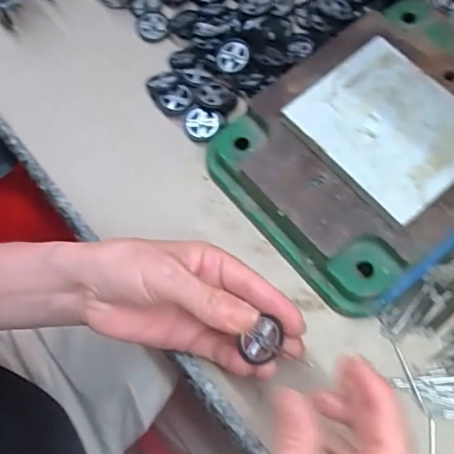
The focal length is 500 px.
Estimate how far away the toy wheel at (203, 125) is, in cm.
37.5
